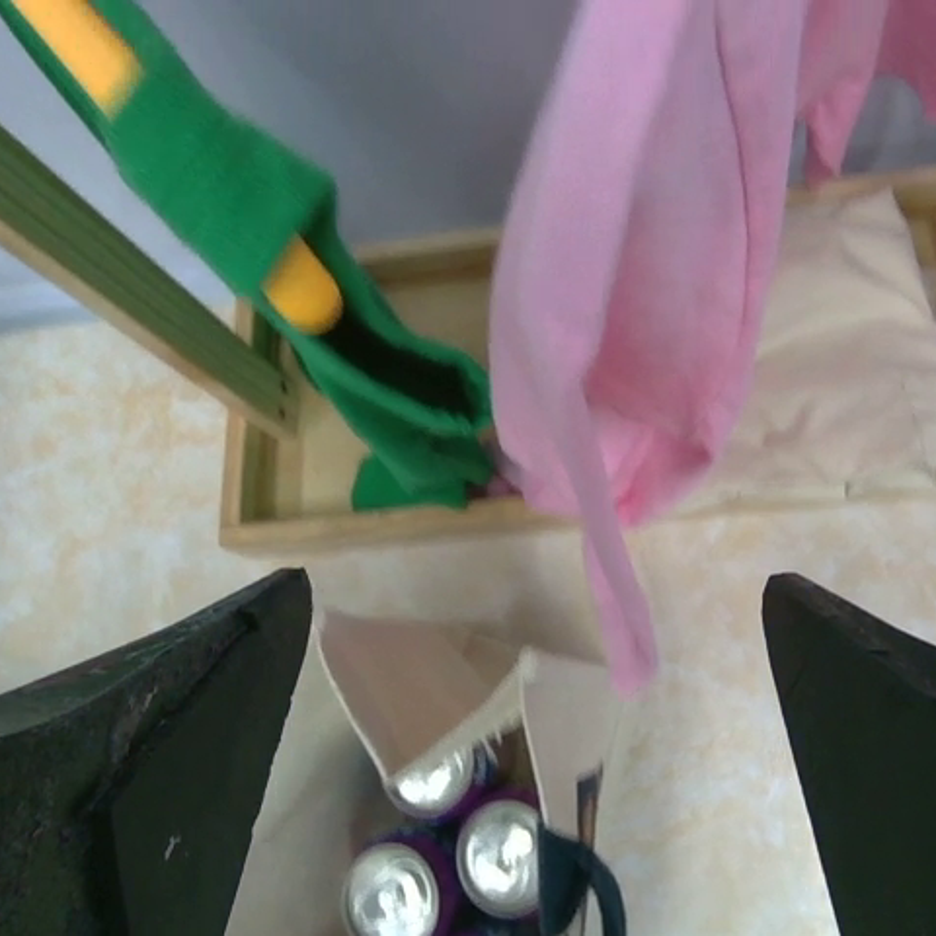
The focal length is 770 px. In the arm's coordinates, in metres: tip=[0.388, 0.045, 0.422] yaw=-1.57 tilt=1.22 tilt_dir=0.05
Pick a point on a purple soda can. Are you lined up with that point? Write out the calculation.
Purple soda can: pixel (445, 790)
Spot straight below the gripper: (625, 698)
Gap right in the picture ≈ -0.096 m
Gap up in the picture ≈ -0.054 m
Picture right, in the arm's axes = (cos(yaw), sin(yaw)) = (cos(-1.57), sin(-1.57)) = (0.001, -1.000)
Picture up, in the arm's axes = (-sin(yaw), cos(yaw)) = (1.000, 0.001)
Move = gap right * picture right + gap up * picture up = -0.096 * (0.001, -1.000) + (-0.054) * (1.000, 0.001) = (-0.054, 0.096) m
Goal = tip + move = (0.388, 0.045) + (-0.054, 0.096) = (0.334, 0.141) m
Distance to move = sqrt((-0.054)^2 + 0.096^2) = 0.110 m
Lined up (within 0.02 m)? 0.110 >= 0.02, so no
